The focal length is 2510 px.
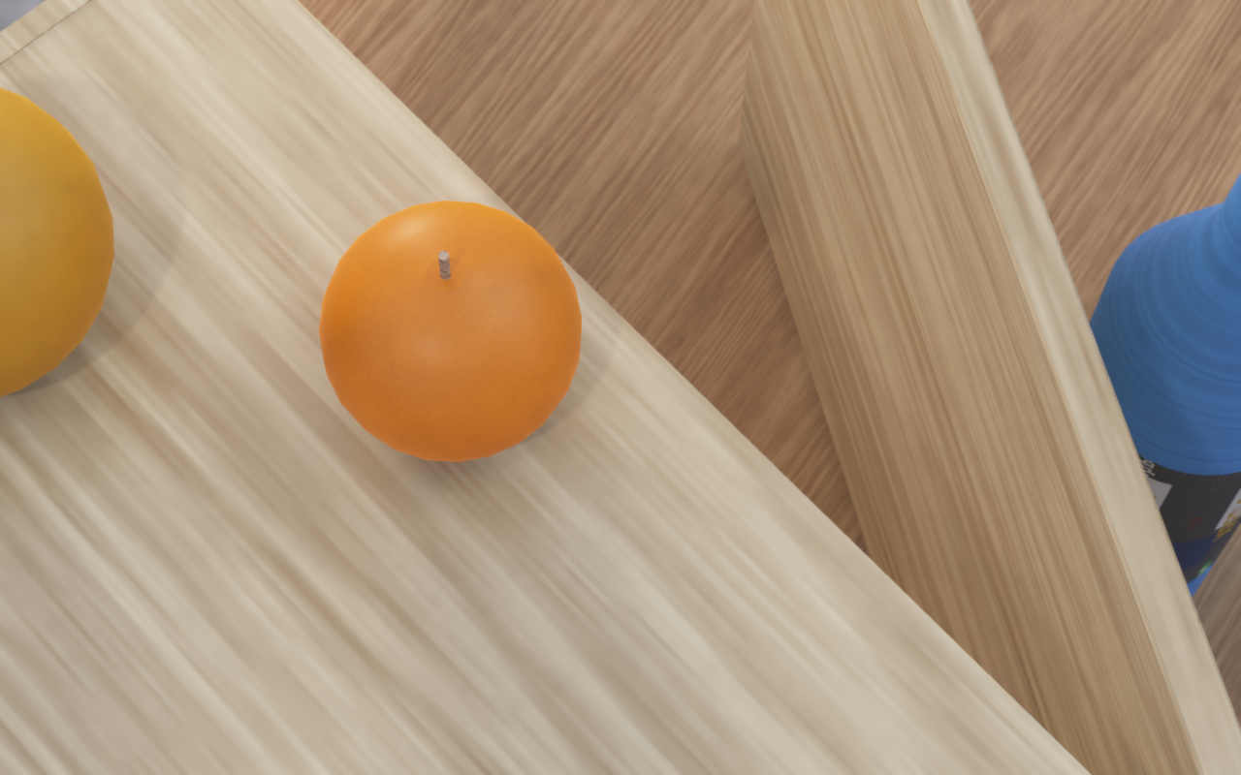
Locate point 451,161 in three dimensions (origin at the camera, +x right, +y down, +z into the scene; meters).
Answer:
(-0.046, -0.062, 0.683)

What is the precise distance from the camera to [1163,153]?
3.362 ft

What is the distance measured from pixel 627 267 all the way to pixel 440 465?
14.30 inches

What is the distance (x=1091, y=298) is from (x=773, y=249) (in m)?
0.128

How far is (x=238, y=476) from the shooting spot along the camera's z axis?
0.643 m

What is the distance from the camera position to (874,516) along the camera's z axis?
92.2 cm

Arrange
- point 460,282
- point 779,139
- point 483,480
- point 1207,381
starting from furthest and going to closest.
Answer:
point 779,139 → point 1207,381 → point 483,480 → point 460,282

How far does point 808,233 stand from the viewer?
92.5 centimetres

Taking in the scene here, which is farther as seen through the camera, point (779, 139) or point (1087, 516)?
point (779, 139)

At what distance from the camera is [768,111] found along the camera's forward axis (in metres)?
0.947

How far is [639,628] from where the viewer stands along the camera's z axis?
0.627 m

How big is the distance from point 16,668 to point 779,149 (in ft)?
1.365

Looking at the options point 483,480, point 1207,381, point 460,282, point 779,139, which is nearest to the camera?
point 460,282

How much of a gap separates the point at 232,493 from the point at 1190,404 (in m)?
0.301

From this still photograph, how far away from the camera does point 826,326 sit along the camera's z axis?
93.0 cm

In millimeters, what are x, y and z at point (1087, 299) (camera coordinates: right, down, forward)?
(186, -35, 996)

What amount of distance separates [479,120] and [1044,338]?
1.352 feet

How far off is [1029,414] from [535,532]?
0.147 meters

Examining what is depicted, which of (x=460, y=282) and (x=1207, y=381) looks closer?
(x=460, y=282)

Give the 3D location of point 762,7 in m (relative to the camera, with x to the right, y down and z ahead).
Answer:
(0.052, -0.139, 0.915)

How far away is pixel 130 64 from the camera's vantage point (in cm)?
69.4

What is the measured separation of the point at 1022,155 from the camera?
68.7 centimetres

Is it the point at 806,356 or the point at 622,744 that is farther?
the point at 806,356
